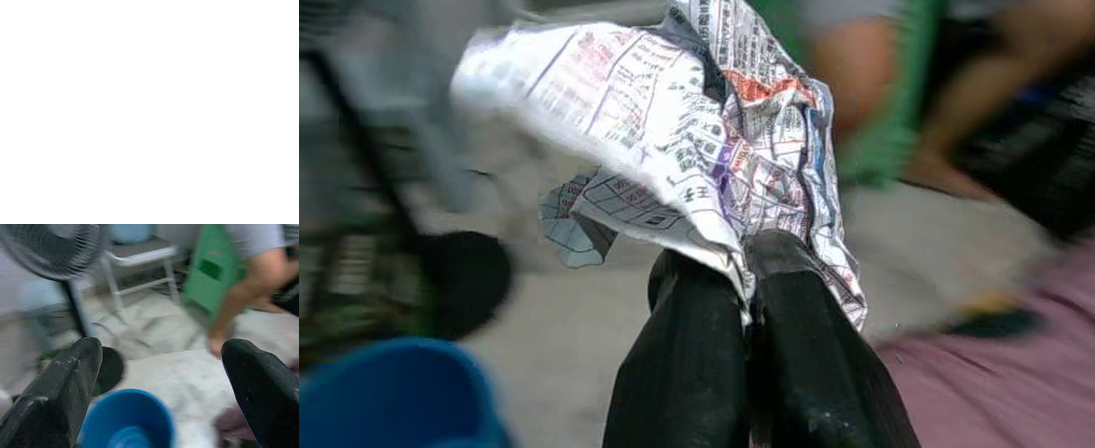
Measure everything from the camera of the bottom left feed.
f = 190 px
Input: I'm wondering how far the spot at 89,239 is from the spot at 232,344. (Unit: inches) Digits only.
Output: 19.6
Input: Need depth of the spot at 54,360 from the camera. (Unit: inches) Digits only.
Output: 2.7
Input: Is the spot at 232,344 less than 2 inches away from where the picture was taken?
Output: nope
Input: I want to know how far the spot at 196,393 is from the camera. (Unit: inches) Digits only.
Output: 34.0
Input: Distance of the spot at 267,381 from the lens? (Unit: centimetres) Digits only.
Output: 6.5
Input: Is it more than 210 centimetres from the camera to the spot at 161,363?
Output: nope
